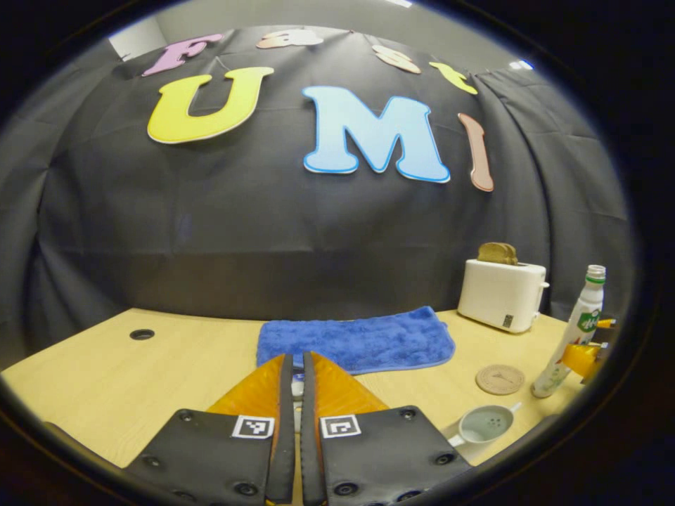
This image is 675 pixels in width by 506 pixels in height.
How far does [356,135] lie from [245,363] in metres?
0.625

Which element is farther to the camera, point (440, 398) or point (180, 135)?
point (180, 135)

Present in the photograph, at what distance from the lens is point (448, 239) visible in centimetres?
59.9

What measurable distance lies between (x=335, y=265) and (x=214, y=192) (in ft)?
1.142

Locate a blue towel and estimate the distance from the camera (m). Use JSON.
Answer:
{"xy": [356, 340], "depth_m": 0.389}

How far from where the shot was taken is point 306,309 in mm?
542

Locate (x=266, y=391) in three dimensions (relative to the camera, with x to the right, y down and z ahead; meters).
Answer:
(-0.030, 0.075, 0.086)

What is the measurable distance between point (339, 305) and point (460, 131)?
744 mm

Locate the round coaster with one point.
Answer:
[500,379]

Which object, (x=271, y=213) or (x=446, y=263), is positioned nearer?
(x=271, y=213)

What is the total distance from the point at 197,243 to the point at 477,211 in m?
0.810

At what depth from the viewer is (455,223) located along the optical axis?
0.597 meters

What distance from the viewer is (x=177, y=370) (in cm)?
24.4

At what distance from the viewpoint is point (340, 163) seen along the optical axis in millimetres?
514

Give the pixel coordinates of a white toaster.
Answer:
(500, 294)

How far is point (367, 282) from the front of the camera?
1.847 feet

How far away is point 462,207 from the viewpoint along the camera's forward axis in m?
0.599

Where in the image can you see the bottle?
(574, 331)

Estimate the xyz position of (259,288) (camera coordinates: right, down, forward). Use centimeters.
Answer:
(-18.2, 9.6, 51.0)

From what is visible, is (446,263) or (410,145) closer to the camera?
(410,145)

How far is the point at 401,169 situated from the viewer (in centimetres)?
53.9

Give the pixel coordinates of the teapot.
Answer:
[481,424]
